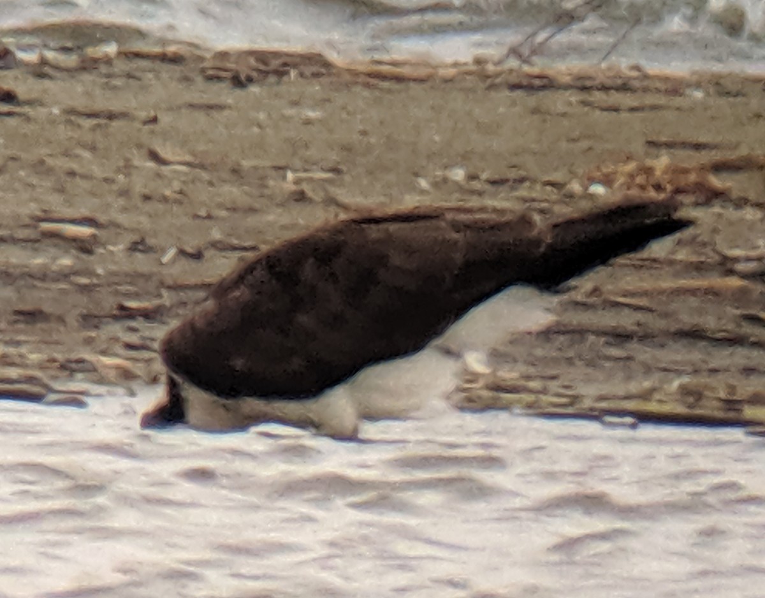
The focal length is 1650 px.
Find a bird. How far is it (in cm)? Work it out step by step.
Pixel: (374, 308)
Opposite edges: (141, 422), (676, 201)
Size in pixels = sqrt((676 - 141)**2 + (422 - 201)**2) = 579 px
Actual size ~ 54.0 cm
Distance from the camera = focal length * actual size / size in pixels = 1650 * 54.0 / 579 = 153.9 cm
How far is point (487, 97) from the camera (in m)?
1.521
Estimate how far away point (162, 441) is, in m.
1.613
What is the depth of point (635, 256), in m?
1.551
